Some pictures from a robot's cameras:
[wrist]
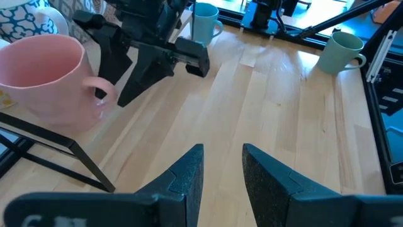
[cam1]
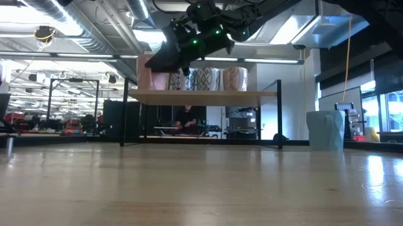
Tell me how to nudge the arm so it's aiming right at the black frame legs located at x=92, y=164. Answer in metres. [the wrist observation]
0.165 to the left, 0.104 down

